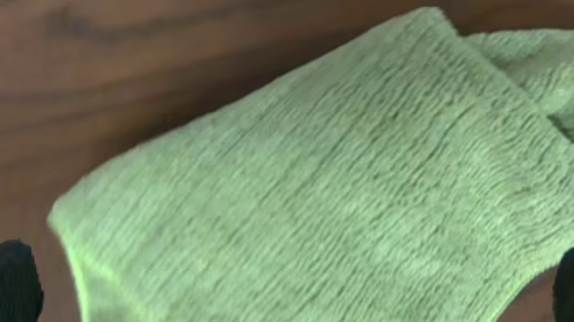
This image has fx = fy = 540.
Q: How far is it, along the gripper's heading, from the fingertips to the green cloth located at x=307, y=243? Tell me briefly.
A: I'd say 89 millimeters.
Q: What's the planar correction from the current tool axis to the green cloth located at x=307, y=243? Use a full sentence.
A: It's 6 millimeters to the right and 66 millimeters down in the gripper's frame.
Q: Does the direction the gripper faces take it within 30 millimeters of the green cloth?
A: no
